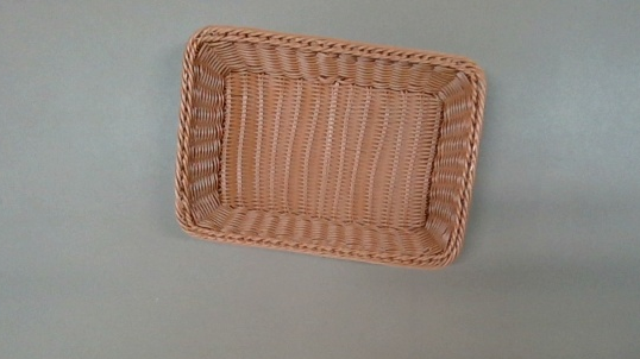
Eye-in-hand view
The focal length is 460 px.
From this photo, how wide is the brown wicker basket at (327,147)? 24.3 centimeters
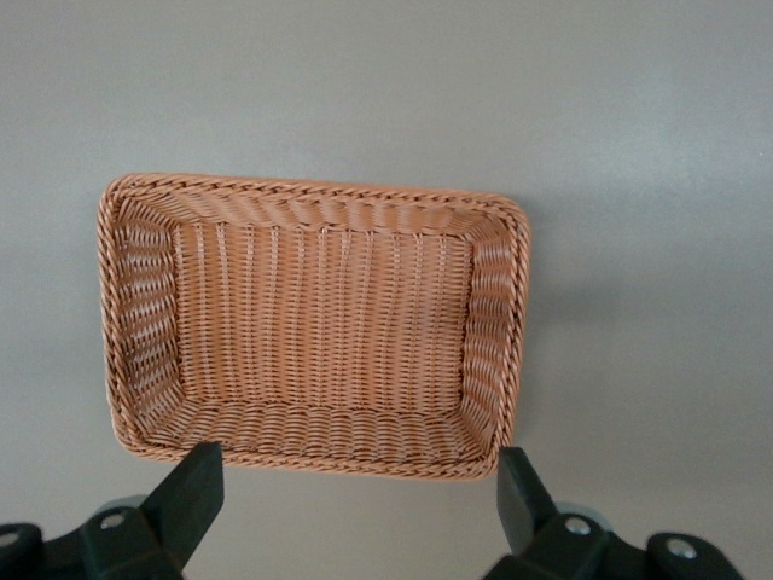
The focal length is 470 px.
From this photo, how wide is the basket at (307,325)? 24.1 centimeters
